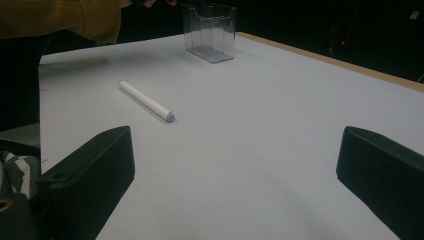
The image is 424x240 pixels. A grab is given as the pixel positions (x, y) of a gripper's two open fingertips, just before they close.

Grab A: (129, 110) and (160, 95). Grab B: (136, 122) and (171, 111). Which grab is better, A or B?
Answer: A

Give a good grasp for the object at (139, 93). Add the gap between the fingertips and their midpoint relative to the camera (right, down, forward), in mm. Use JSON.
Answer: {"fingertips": [[132, 104], [152, 96]], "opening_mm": 32, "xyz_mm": [-100, -29, 317]}

